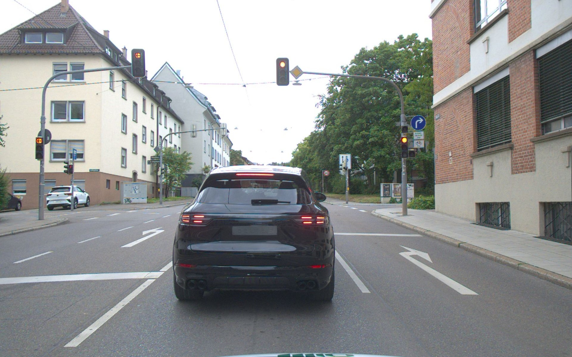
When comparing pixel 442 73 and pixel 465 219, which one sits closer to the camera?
pixel 465 219

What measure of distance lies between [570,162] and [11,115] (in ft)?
125

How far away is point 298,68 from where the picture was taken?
19.4m

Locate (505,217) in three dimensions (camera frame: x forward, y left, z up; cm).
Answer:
(1450, -648, -119)

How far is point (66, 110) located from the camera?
40.1 m

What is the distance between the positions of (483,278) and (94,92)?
35.4 m

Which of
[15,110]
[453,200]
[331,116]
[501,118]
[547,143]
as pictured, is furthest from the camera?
[331,116]

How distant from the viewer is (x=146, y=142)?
4940cm

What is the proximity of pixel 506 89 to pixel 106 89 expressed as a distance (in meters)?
31.9

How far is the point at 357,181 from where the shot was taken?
61.6m

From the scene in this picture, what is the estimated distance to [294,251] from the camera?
5268mm

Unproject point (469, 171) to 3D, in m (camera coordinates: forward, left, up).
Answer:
(16.61, -6.17, 0.13)

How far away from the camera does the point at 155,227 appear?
16.1 metres

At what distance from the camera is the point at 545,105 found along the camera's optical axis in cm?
1213

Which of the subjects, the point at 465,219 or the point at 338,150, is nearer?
the point at 465,219

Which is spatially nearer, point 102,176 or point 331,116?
point 102,176

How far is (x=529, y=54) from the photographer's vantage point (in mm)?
12622

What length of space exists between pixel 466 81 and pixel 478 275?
34.3 feet

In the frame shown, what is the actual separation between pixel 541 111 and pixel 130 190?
105 feet

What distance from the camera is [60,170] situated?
3674 centimetres

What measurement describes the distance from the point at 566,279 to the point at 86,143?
3580cm

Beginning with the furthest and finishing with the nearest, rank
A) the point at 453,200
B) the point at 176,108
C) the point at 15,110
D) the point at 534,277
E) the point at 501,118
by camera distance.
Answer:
the point at 176,108 > the point at 15,110 > the point at 453,200 > the point at 501,118 > the point at 534,277

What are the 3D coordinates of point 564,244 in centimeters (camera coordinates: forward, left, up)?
(1036, -590, -142)
